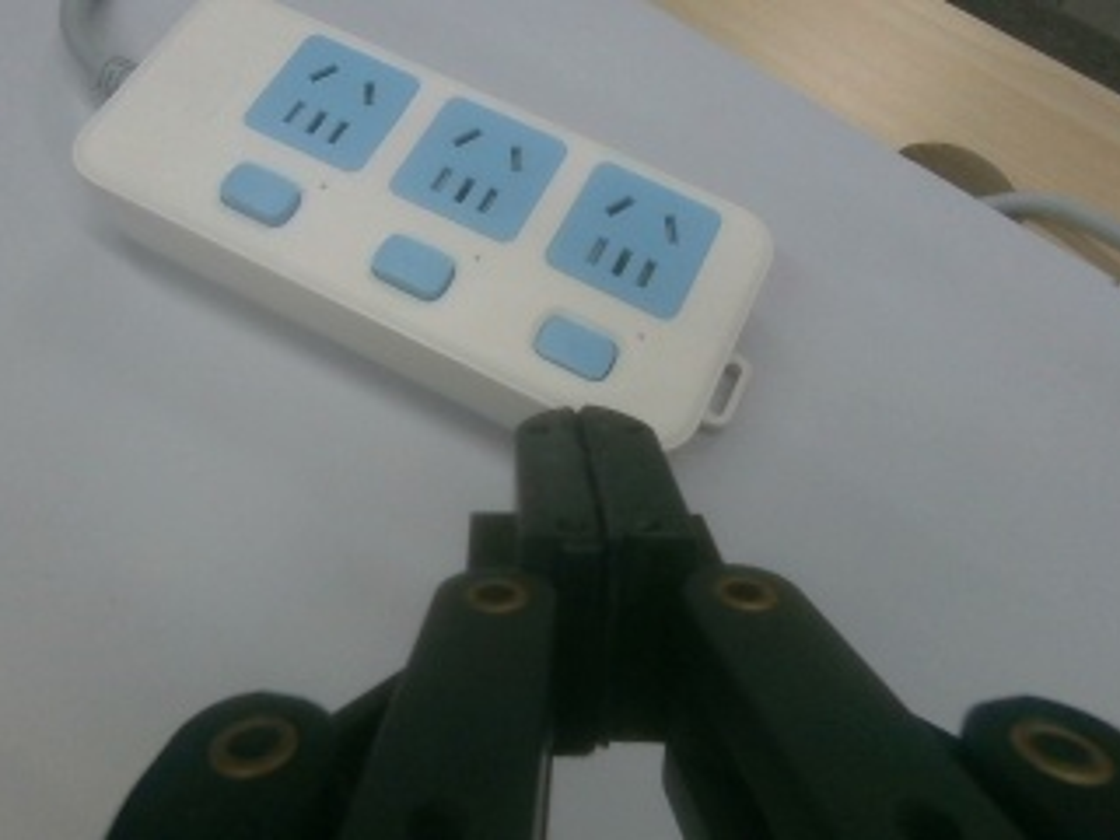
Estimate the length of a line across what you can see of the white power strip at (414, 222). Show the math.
True size ~ 17.6 cm
Edge pixels: (121, 90), (743, 370)
Apparent size = sqrt((743 - 121)**2 + (370 - 90)**2) = 682 px
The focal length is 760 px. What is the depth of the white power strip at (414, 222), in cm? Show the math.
Depth = focal length * true size / apparent size = 760 * 17.6 / 682 = 19.6 cm
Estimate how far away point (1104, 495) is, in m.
0.201
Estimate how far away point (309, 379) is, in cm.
19.9
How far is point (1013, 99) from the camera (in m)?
0.275
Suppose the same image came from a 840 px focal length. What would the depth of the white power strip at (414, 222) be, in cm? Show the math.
Depth = focal length * true size / apparent size = 840 * 17.6 / 682 = 21.7 cm
